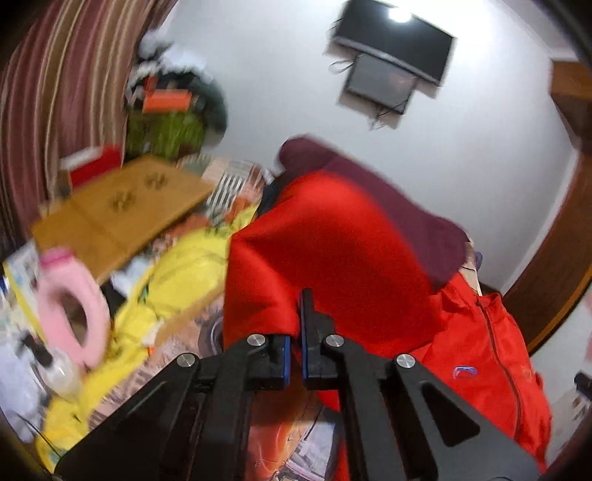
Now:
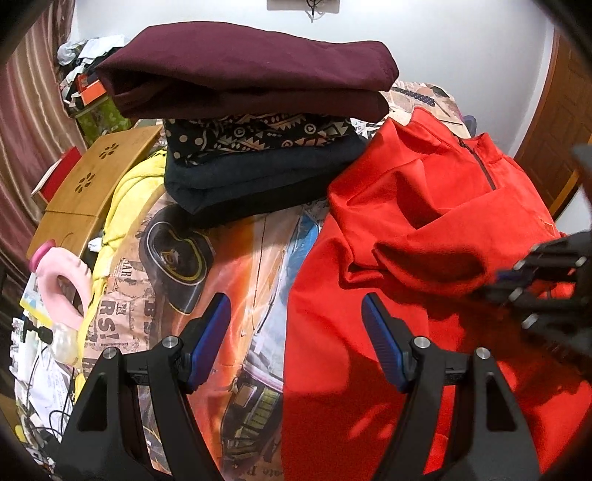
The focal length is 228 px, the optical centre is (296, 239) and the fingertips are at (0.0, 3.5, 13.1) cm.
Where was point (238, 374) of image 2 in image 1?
[280, 468]
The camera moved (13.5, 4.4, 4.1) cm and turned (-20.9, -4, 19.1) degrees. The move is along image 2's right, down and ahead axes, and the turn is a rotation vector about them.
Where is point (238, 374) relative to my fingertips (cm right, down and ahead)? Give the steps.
In image 1: (280, 468)
Lens distortion: too large to triangulate
Estimated depth: about 20.0 cm
Right of the camera: about -6.0 cm
Down from the camera: about 14.0 cm
From the fingertips = (right, down, depth) - fingertips = (-6.0, 14.0, 20.0) - (0.0, 3.5, 13.1) = (-6.0, 10.5, 6.9) cm
Would closing now pinch that exact spot? no
